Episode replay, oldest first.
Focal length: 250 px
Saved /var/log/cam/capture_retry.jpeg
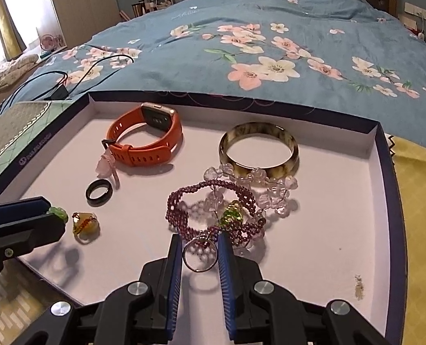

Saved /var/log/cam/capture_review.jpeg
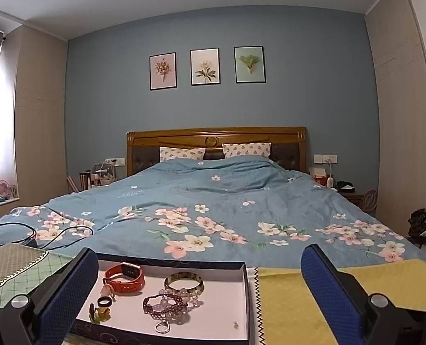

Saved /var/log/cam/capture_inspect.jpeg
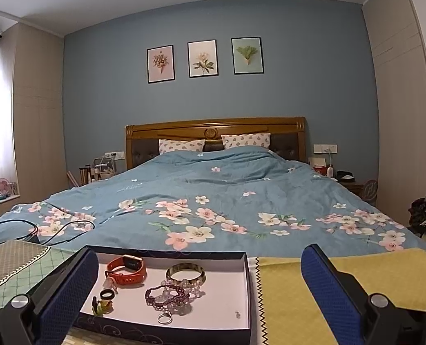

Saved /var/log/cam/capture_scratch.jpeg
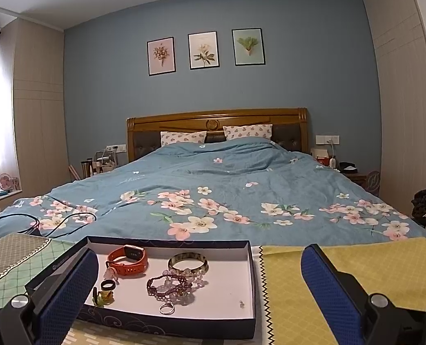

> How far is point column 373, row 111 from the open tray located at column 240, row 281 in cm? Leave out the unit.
258.7
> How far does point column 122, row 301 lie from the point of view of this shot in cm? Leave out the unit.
28.2
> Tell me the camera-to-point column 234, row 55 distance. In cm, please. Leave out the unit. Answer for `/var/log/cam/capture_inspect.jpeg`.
232.5
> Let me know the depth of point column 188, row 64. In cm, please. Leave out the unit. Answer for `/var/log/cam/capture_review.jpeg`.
242.9
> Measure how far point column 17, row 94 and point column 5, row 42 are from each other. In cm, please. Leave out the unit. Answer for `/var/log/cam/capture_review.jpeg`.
79.4
